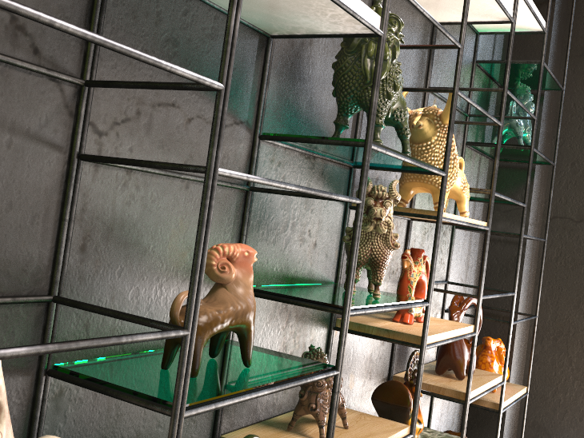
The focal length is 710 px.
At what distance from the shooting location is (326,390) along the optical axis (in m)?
1.61

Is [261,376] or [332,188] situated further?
[332,188]

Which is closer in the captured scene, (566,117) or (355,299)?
(355,299)

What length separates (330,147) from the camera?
1588 millimetres

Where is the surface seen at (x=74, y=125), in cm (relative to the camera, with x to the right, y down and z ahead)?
(-34, -15, 109)

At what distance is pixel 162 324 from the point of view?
98 cm

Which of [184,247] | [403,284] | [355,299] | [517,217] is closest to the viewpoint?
[184,247]

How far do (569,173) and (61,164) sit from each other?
2.87 metres

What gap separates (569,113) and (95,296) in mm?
2865

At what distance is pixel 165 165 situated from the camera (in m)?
1.01

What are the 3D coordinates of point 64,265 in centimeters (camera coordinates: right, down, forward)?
(-35, 7, 110)

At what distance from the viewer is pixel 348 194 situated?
6.41 ft

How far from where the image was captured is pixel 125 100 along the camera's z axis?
1180 millimetres

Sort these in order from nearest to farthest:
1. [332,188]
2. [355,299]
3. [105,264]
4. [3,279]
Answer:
[3,279], [105,264], [355,299], [332,188]

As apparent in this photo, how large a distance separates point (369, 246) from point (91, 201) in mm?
686

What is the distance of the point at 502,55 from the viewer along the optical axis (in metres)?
3.18

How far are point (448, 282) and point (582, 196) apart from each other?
3.30 feet

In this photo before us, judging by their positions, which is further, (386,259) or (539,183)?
(539,183)

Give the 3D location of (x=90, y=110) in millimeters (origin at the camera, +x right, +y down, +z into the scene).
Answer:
(-317, -170, 1104)

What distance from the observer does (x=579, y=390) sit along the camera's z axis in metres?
3.33

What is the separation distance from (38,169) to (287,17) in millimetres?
584

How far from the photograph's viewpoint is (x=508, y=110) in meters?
3.03

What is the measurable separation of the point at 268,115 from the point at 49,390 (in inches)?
29.5
